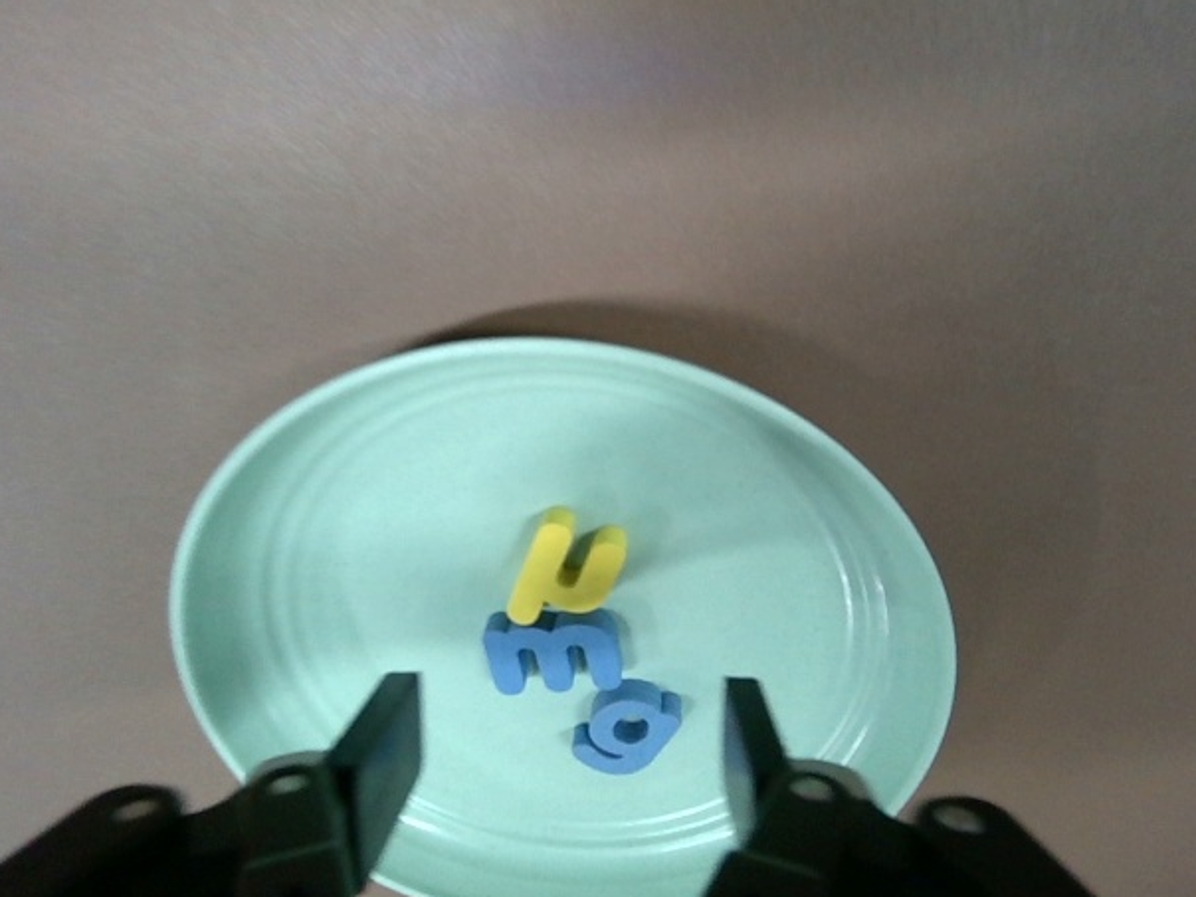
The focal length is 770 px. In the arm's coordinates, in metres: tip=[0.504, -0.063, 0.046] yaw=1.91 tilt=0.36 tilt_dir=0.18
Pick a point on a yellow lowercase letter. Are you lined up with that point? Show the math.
Yellow lowercase letter: at (565, 565)
Spot straight below the gripper: (589, 611)
Offset right in the image ~ -0.006 m
Offset up in the image ~ 0.010 m
Image right, in the arm's axes = (cos(yaw), sin(yaw)) = (cos(1.91), sin(1.91)) = (-0.333, 0.943)
Image up, in the arm's axes = (-sin(yaw), cos(yaw)) = (-0.943, -0.333)
Move = offset right * image right + offset up * image up = -0.006 * (-0.333, 0.943) + 0.010 * (-0.943, -0.333) = (-0.007, -0.009) m
New position = tip + move = (0.504, -0.063) + (-0.007, -0.009) = (0.497, -0.072) m
Distance to move = sqrt((-0.007)**2 + (-0.009)**2) = 0.011 m
Lined up (within 0.02 m)? 0.011 < 0.02, so yes
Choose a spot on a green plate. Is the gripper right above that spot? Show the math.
Green plate: at (317, 535)
Spot straight below the gripper: (589, 611)
Offset right in the image ~ -0.072 m
Offset up in the image ~ 0.018 m
Image right, in the arm's axes = (cos(yaw), sin(yaw)) = (cos(1.91), sin(1.91)) = (-0.333, 0.943)
Image up, in the arm's axes = (-sin(yaw), cos(yaw)) = (-0.943, -0.333)
Move = offset right * image right + offset up * image up = -0.072 * (-0.333, 0.943) + 0.018 * (-0.943, -0.333) = (0.007, -0.074) m
New position = tip + move = (0.504, -0.063) + (0.007, -0.074) = (0.511, -0.137) m
Distance to move = sqrt(0.007**2 + (-0.074)**2) = 0.074 m
Lined up (within 0.02 m)? 0.074 >= 0.02, so no
